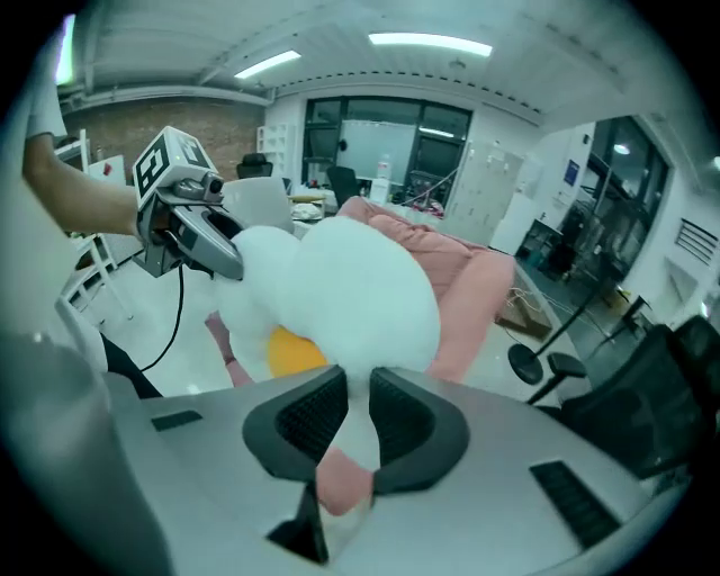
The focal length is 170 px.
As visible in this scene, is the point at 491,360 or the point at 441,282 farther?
the point at 491,360

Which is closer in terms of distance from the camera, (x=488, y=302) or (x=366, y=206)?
(x=488, y=302)

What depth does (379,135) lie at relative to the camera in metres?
2.818

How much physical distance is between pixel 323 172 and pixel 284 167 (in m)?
0.975

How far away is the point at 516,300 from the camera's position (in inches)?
59.49

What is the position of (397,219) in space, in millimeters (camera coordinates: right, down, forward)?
(127, -227, 569)

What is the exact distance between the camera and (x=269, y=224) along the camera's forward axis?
101.3cm

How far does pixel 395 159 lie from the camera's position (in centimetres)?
297.9

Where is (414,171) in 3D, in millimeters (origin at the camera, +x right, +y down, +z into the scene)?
(1057, -2250, 2946)

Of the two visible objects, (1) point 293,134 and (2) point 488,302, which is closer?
(2) point 488,302

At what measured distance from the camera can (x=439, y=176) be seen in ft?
9.299

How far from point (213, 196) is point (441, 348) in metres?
0.495

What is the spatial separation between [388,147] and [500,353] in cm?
384.2

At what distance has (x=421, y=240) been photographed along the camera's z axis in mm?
502

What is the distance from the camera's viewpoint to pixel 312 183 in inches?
155.49

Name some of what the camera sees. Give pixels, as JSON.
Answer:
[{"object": "white fabric", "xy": [336, 294]}]

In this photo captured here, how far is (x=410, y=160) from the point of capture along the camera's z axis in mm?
2857

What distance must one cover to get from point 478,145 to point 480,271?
288.6cm
